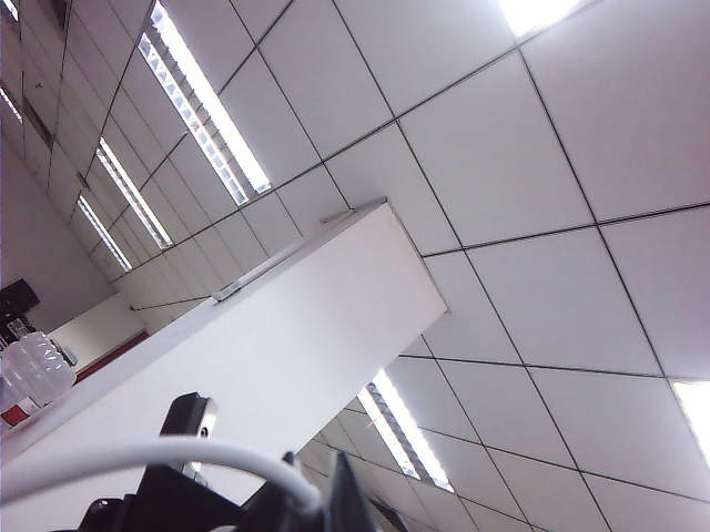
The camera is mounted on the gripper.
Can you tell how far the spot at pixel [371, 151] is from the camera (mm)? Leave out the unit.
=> 2007
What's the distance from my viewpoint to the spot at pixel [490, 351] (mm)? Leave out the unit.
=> 2163
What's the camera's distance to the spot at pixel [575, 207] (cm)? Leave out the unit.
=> 152.8
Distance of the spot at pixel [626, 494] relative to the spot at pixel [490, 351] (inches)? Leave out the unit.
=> 30.3
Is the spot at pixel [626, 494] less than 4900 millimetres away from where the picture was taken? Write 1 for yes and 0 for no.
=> 1
